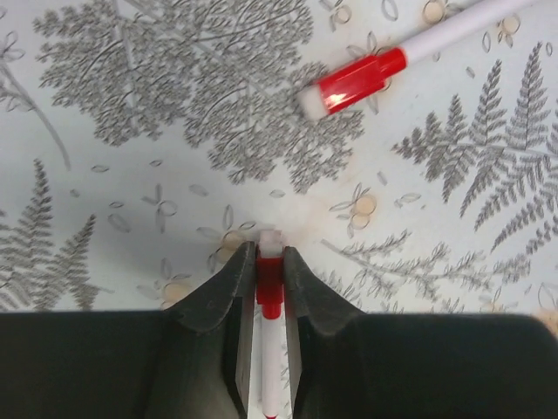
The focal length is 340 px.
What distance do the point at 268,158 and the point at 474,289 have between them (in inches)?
5.32

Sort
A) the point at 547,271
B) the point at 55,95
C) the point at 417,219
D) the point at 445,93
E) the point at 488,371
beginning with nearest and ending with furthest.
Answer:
the point at 488,371 → the point at 55,95 → the point at 445,93 → the point at 417,219 → the point at 547,271

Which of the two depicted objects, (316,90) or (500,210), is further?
(500,210)

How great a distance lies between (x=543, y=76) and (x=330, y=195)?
4.05 inches

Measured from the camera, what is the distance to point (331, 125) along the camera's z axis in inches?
5.44

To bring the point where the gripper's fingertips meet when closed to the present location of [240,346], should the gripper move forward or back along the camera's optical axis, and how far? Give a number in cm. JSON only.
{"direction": "back", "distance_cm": 7.0}

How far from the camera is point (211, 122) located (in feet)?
0.43

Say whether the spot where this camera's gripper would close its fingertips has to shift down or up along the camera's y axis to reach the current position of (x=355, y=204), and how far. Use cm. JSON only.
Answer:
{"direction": "up", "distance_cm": 2.2}

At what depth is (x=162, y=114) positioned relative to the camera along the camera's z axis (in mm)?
127

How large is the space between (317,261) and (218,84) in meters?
0.09

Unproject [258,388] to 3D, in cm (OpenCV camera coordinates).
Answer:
(-0.8, 9.7, 18.9)

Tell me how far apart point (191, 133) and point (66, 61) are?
4.8 cm

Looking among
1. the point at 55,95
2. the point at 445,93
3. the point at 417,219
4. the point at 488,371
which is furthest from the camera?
the point at 417,219

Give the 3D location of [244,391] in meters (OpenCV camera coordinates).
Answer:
(-0.008, 0.052, 0.099)

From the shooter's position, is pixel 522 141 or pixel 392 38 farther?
pixel 522 141

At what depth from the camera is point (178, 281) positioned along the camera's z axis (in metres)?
0.15

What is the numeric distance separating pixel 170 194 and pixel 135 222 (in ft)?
0.06

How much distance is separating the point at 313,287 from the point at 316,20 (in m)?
0.09

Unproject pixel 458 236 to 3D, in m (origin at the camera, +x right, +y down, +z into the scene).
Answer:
(0.092, 0.012, 0.168)

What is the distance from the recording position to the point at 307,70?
0.13 m

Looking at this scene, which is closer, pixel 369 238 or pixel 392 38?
pixel 392 38

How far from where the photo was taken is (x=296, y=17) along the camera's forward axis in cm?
12.1

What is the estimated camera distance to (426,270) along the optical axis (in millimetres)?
173

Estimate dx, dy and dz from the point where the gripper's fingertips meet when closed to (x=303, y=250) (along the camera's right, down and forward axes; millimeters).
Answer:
(16, -1, 9)

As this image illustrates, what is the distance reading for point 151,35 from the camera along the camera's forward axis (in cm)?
11.7

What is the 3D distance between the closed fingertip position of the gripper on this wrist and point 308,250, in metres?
0.02

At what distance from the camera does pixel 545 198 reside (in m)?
0.17
